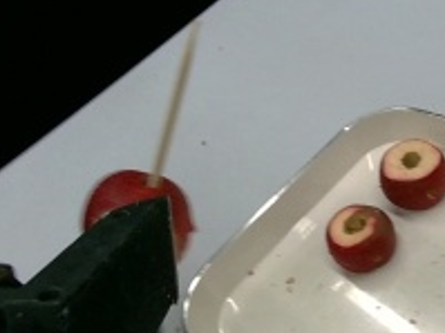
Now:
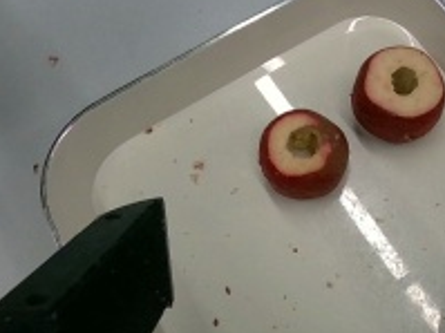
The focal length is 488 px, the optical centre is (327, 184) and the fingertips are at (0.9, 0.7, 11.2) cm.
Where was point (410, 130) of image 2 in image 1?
[429, 189]
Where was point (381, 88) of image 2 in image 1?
[396, 169]
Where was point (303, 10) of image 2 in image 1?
[334, 155]
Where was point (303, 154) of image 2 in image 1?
[357, 231]
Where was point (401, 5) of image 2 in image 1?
[398, 127]
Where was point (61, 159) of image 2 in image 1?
[193, 311]
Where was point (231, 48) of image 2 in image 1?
[292, 197]
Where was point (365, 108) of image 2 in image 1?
[391, 187]
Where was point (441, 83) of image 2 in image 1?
[438, 151]
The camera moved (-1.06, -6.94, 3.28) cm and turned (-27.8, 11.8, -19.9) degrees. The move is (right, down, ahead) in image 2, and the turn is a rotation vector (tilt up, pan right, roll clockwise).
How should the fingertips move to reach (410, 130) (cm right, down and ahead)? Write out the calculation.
Match in image 1: (429, 189)
Lens distortion: small
Without the rotation = (429, 189) rotated by (27.8, -11.8, 19.9) degrees = (368, -38)
Disparity in y = -38 - 130 = -168 px
Pixels from centre = -38 - 184 = -222 px
Depth = (focal length * move down - pixels from centre * move ahead) / disparity = (488 * (-6.94) - (-222) * 3.28) / (-168) = (-3386.72 - (-728.16)) / (-168) = -2658.56 / (-168) = 15.8 cm
Right of the camera = (x - centre x) * depth / focal length = (410 - 327) * 15.8 / 488 = 2.7 cm
Down from the camera = (y - centre y) * depth / focal length = (130 - 184) * 15.8 / 488 = -1.7 cm
From the fingertips = (right, down, depth) - fingertips = (2.7, -1.7, 15.8) - (0.9, 0.7, 11.2) = (1.8, -2.4, 4.6) cm
Would the fingertips close on that exact spot? no
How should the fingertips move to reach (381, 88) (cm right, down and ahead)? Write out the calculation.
Match in image 1: (396, 169)
Lens distortion: small
Without the rotation = (396, 169) rotated by (27.8, -11.8, 19.9) degrees = (344, -76)
Disparity in y = -76 - 88 = -164 px
Pixels from centre = -76 - 184 = -260 px
Depth = (focal length * move down - pixels from centre * move ahead) / disparity = (488 * (-6.94) - (-260) * 3.28) / (-164) = (-3386.72 - (-852.8)) / (-164) = -2533.92 / (-164) = 15.5 cm
Right of the camera = (x - centre x) * depth / focal length = (381 - 327) * 15.5 / 488 = 1.7 cm
Down from the camera = (y - centre y) * depth / focal length = (88 - 184) * 15.5 / 488 = -3.0 cm
From the fingertips = (right, down, depth) - fingertips = (1.7, -3.0, 15.5) - (0.9, 0.7, 11.2) = (0.8, -3.7, 4.3) cm
Would the fingertips close on that exact spot? no
